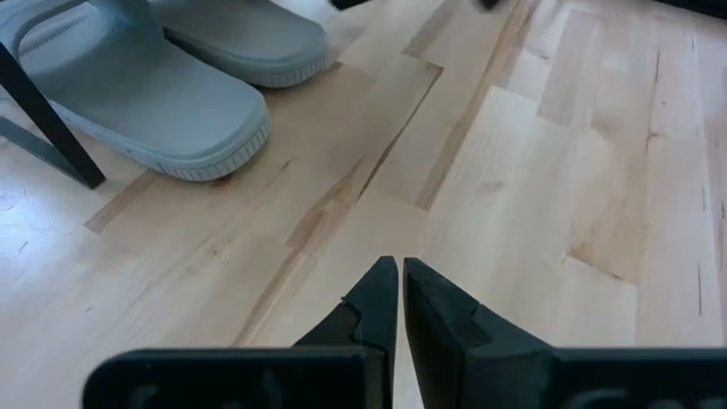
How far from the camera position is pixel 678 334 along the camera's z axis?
0.22 meters

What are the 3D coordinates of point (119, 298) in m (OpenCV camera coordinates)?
(-0.133, 0.049, 0.196)

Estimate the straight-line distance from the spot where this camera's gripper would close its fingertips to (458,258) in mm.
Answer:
133

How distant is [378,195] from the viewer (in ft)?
0.84

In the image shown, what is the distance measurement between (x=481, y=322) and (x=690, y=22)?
633 mm

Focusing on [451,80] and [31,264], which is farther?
[451,80]

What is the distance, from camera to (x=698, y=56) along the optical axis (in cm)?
42.6

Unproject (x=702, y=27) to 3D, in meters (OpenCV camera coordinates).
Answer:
(0.434, -0.233, 0.472)

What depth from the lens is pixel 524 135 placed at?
309 mm

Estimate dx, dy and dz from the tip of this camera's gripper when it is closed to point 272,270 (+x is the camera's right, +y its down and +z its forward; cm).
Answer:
(-6.5, 1.8, 10.5)

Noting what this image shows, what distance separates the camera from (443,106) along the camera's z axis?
0.32 metres

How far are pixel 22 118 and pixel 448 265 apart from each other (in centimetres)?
31.5

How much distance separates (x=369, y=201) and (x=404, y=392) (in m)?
0.12

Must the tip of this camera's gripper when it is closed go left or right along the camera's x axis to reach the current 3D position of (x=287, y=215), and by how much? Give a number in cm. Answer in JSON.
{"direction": "left", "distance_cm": 6.1}

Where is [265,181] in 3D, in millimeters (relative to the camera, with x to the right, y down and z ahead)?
(-70, -18, 252)

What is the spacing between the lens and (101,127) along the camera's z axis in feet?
0.76

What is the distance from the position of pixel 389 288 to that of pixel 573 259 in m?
0.21

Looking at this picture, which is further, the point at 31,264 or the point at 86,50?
the point at 86,50

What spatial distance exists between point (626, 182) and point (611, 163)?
0.069 feet

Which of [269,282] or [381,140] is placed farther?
[381,140]

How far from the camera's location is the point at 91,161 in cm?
22.4

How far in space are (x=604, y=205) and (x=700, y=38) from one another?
1.191 feet

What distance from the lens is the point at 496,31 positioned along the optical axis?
0.41 metres

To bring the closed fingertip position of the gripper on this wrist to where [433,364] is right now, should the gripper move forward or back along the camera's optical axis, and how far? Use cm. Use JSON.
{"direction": "back", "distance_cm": 3.6}

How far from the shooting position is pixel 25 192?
226 millimetres
